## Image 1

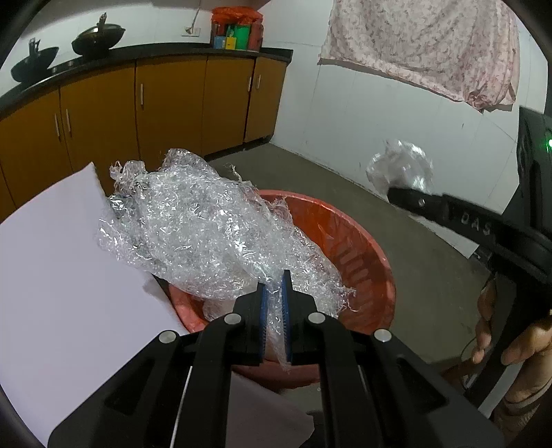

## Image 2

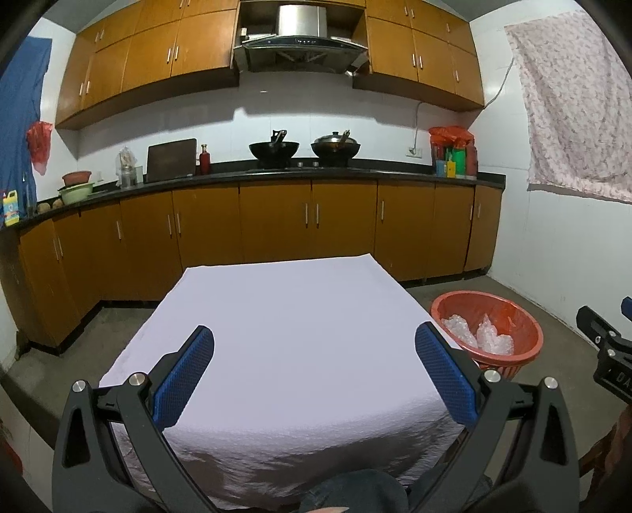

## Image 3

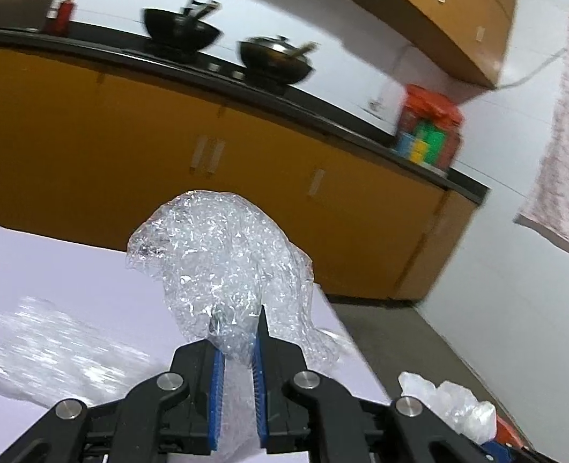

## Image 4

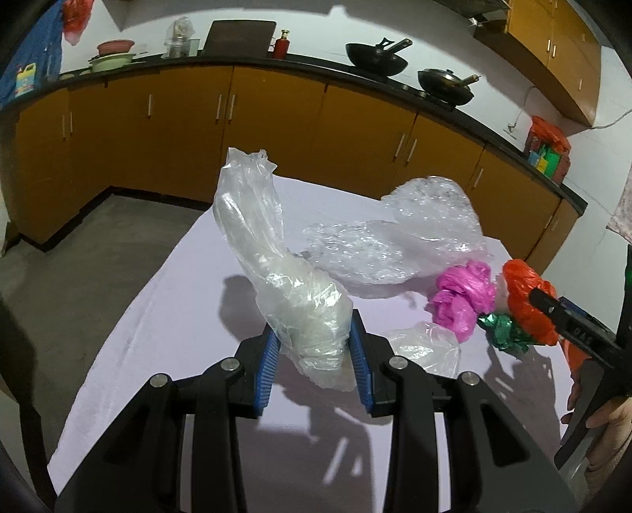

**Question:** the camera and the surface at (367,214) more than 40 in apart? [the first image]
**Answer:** Yes

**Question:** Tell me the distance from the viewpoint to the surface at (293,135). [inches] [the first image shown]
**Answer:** Roughly 64.1 in

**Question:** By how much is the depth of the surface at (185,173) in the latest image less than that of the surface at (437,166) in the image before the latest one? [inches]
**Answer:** 34.5 in

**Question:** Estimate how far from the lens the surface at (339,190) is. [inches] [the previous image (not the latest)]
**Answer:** Roughly 49.9 in

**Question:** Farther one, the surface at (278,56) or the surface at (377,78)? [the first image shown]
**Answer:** The surface at (278,56)

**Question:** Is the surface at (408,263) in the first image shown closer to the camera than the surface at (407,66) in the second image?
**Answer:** Yes

